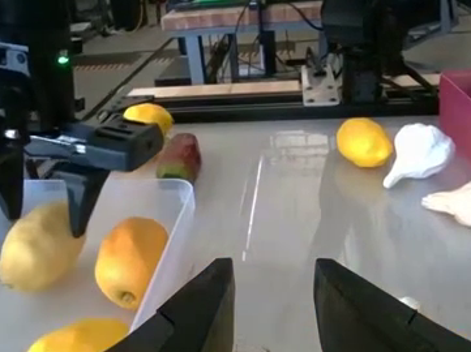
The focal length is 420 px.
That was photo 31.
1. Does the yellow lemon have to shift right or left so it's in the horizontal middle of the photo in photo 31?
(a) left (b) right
(a) left
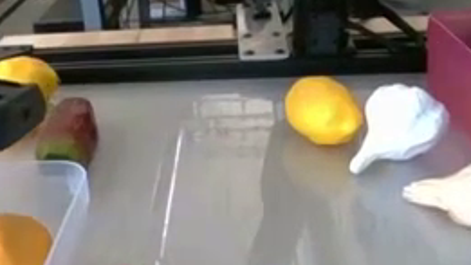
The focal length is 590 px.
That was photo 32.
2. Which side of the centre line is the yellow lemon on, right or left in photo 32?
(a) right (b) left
(a) right
